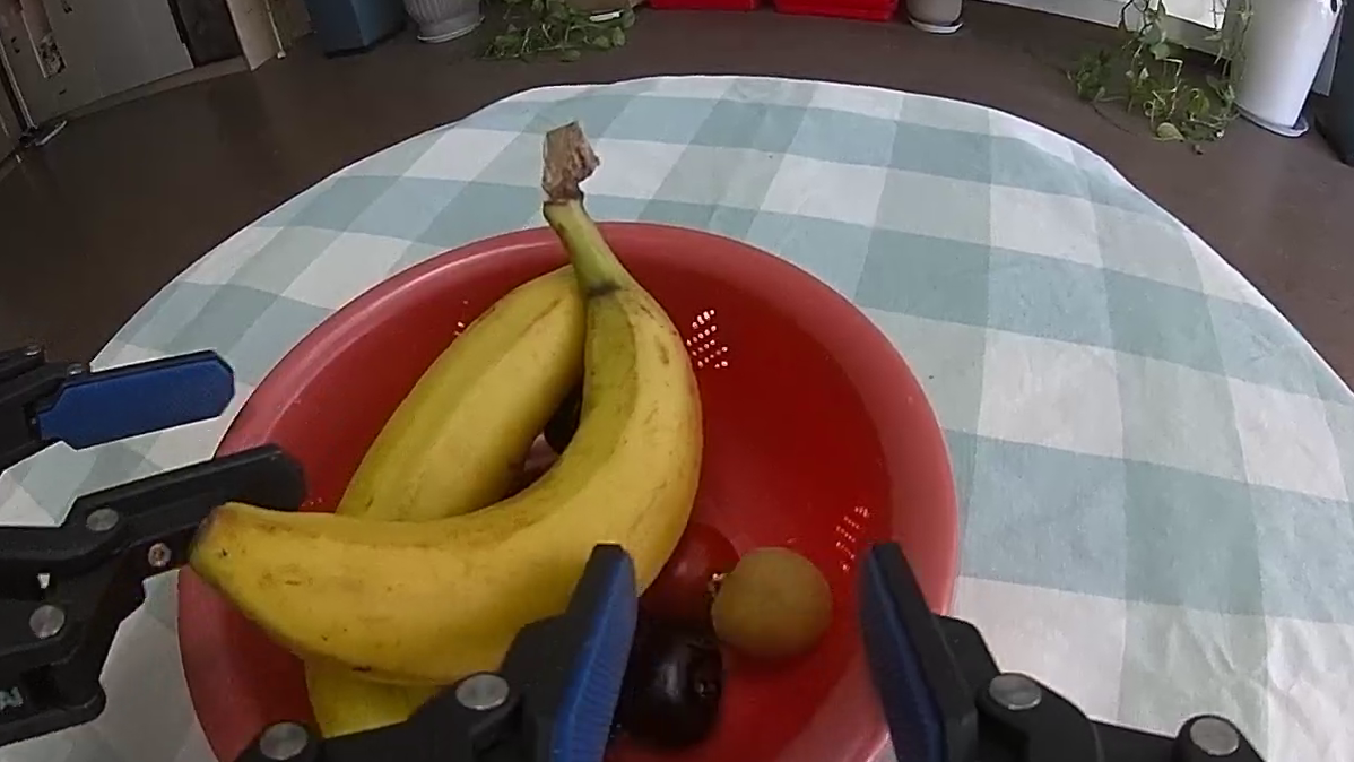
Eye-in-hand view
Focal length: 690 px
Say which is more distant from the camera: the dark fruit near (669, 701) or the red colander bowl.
The red colander bowl
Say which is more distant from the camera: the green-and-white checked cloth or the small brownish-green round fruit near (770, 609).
The green-and-white checked cloth
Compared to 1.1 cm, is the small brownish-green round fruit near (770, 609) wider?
Yes
